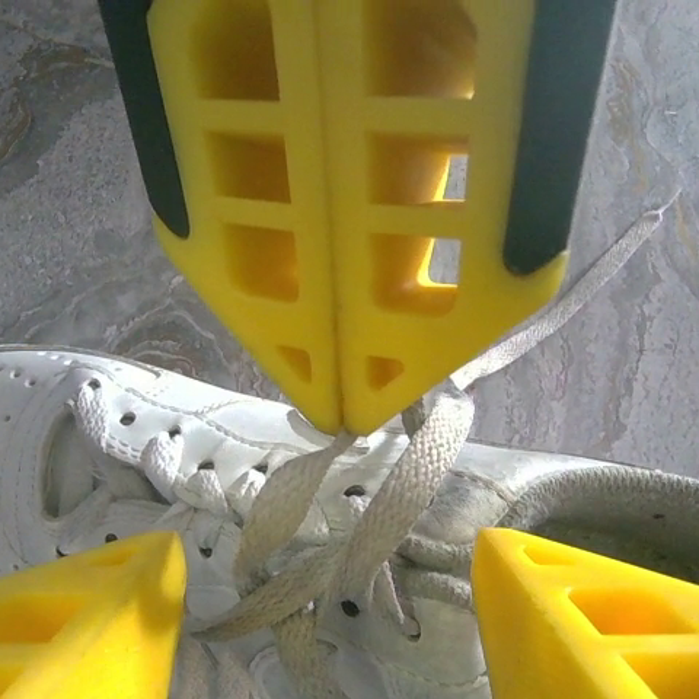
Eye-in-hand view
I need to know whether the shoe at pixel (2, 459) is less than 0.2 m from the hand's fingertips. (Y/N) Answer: Y
